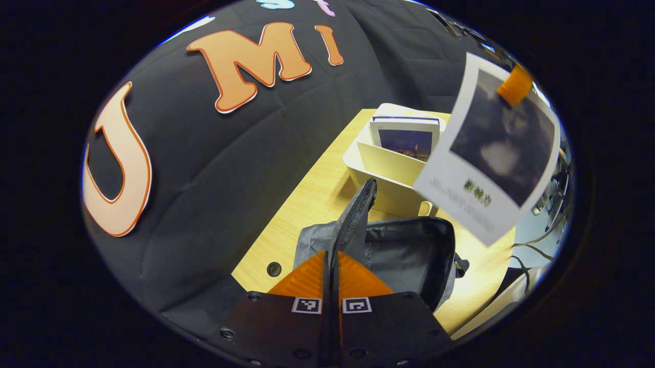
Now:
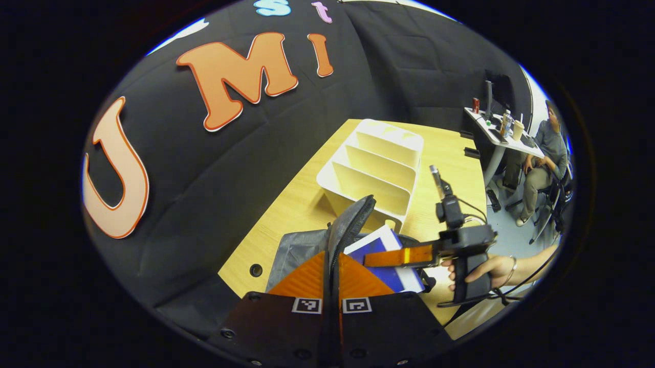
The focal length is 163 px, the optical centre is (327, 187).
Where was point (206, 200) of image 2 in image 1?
[218, 190]
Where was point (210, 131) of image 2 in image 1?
[222, 113]
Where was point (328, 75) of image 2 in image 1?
[339, 64]
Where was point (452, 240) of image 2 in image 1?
moved
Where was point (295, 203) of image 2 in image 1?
[315, 193]
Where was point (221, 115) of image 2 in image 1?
[234, 96]
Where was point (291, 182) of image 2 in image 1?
[310, 172]
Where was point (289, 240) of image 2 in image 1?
[309, 234]
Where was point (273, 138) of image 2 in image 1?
[289, 124]
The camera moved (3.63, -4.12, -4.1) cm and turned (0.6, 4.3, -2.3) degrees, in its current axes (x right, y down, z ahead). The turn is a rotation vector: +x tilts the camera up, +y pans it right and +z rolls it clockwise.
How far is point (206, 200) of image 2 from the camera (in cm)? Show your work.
Same point in image 1: (218, 190)
Lens distortion: too large to triangulate
Estimated depth ~ 36.5 cm
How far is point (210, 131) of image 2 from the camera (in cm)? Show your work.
Same point in image 1: (222, 113)
Lens distortion: too large to triangulate
Estimated depth ~ 30.0 cm
